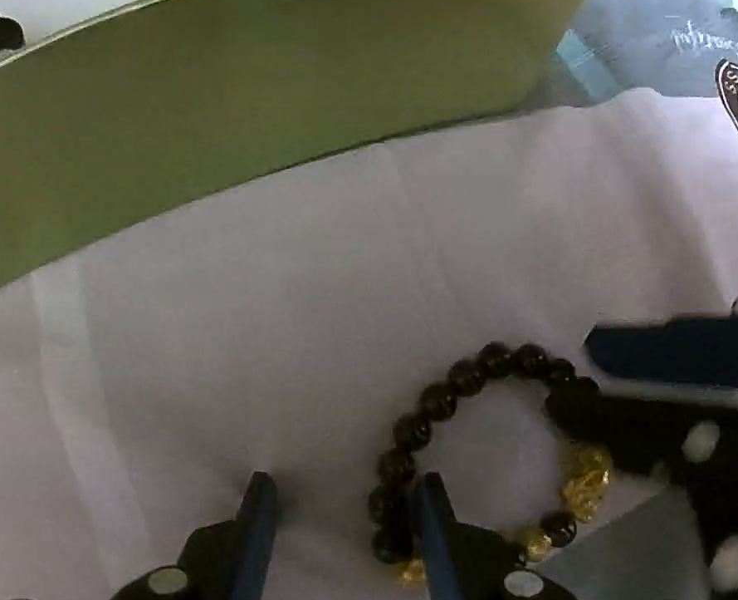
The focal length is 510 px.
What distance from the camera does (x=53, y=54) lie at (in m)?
0.071

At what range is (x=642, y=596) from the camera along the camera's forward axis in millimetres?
120

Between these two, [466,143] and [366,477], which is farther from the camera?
[466,143]

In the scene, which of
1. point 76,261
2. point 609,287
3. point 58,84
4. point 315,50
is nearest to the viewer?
point 58,84

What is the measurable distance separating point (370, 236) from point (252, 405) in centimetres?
5.7

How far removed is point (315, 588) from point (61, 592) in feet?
0.225

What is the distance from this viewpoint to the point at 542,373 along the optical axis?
13.6cm

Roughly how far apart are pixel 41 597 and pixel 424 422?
4.52 inches

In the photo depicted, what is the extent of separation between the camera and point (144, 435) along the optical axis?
118mm

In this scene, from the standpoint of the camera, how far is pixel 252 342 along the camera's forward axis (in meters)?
0.130

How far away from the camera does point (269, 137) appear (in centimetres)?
13.0

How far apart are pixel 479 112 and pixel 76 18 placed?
0.533 ft

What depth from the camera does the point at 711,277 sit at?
0.160 metres

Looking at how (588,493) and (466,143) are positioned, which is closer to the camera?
(588,493)

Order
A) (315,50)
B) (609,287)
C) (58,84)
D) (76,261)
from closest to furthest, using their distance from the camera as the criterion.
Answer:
(58,84), (315,50), (76,261), (609,287)

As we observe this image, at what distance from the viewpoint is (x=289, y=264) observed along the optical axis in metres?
0.138

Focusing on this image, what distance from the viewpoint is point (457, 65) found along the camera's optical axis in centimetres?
13.3

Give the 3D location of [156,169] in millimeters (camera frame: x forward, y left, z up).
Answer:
(119, 53, 34)

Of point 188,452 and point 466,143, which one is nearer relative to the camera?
point 188,452

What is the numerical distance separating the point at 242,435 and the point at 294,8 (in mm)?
99

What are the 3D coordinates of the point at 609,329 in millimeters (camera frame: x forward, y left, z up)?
(132, -67, -7)

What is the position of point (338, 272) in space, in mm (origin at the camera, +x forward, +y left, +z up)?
(140, 8, 8)

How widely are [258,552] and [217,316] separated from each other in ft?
0.204
